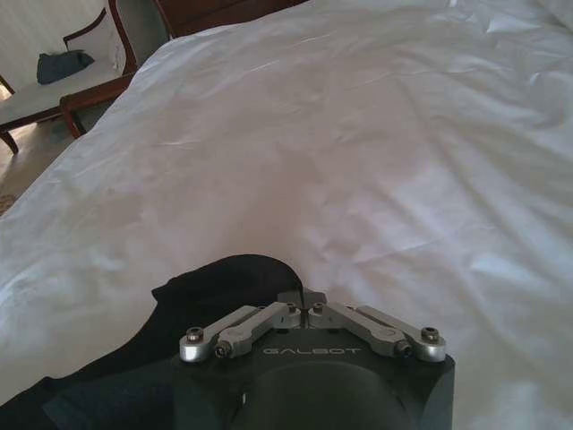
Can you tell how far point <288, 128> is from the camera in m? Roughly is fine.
0.56
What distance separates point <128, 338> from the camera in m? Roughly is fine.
0.36
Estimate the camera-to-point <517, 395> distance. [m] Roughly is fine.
0.22
